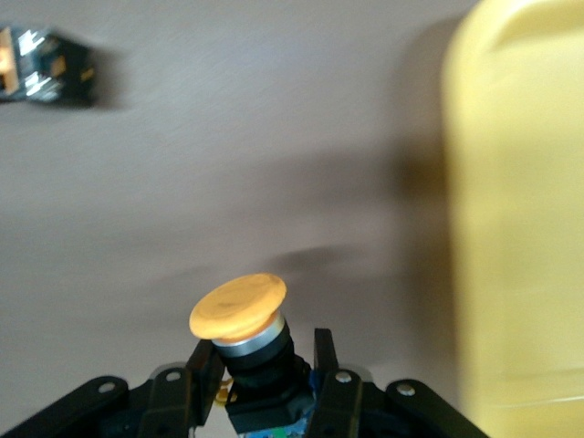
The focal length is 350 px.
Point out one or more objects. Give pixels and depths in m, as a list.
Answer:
- yellow-orange cap (239, 306): 0.136 m
- yellow tray (520, 229): 0.195 m

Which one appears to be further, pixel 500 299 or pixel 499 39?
pixel 500 299

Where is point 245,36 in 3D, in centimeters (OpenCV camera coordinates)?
(-2.4, -9.1, 17.4)

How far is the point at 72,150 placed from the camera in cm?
18.9

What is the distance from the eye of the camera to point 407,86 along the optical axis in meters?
0.177

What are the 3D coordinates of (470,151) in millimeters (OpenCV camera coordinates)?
(93, -37, 185)

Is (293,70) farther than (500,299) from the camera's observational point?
No

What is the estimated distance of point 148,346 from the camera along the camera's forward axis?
0.218 m

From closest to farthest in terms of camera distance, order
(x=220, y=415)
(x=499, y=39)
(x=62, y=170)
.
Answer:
(x=499, y=39) → (x=62, y=170) → (x=220, y=415)

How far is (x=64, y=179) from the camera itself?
0.634 feet

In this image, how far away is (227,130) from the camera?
185 mm

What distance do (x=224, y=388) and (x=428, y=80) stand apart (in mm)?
173

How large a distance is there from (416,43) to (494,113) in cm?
5.4

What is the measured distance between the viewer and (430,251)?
19.9 centimetres

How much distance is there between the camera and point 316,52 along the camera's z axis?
175 mm

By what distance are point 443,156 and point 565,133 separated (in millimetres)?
64

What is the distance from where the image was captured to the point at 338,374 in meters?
0.116
